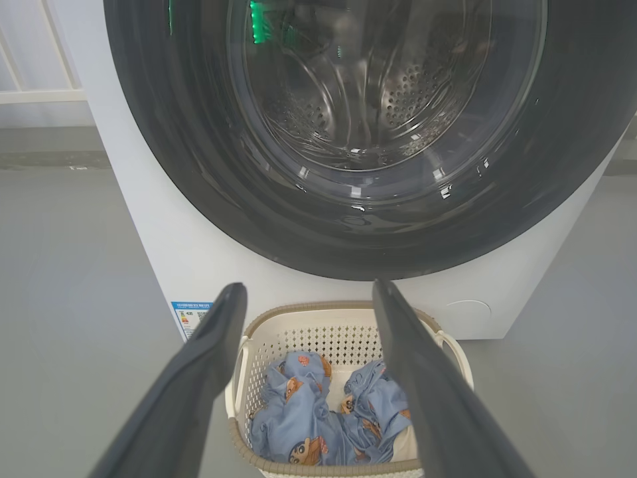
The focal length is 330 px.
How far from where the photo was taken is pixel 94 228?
2.824 feet

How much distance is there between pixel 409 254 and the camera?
1.325 feet

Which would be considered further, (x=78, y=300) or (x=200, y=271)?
(x=78, y=300)

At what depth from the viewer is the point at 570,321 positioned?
64.5 centimetres

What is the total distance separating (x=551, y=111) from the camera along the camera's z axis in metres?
0.305

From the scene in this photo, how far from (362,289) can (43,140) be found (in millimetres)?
1241

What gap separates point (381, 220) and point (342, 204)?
0.163ft

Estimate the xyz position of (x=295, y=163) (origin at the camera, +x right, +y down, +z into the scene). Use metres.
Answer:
(-0.027, -0.088, 0.383)

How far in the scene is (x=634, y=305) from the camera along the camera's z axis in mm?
676

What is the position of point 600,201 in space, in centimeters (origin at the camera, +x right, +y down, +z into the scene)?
(88.8, -11.8, 101.0)

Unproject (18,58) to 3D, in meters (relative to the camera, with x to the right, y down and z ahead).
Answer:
(-0.913, -0.550, 0.937)

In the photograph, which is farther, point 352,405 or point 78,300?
point 78,300

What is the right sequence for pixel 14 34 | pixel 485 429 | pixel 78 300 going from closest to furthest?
pixel 485 429, pixel 78 300, pixel 14 34

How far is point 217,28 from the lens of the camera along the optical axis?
281mm

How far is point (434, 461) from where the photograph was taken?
0.216ft

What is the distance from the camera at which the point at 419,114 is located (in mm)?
387

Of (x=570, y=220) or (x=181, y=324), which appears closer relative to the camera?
(x=570, y=220)

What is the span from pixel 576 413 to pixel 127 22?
758 millimetres

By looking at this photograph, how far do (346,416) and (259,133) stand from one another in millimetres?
400

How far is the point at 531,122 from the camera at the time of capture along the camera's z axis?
1.041 ft

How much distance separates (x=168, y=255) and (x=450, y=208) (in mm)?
367

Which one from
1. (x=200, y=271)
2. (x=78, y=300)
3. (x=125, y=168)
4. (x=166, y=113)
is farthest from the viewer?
(x=78, y=300)

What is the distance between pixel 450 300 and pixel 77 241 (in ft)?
2.857
